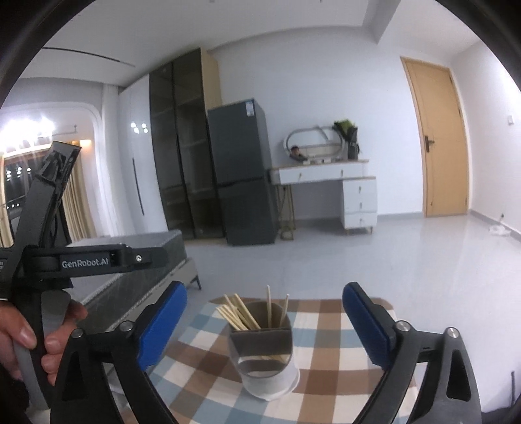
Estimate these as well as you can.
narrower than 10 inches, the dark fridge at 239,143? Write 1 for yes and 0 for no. 0
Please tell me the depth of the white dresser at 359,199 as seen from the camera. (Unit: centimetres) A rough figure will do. Approximately 171 centimetres
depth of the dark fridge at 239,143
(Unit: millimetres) Approximately 1697 millimetres
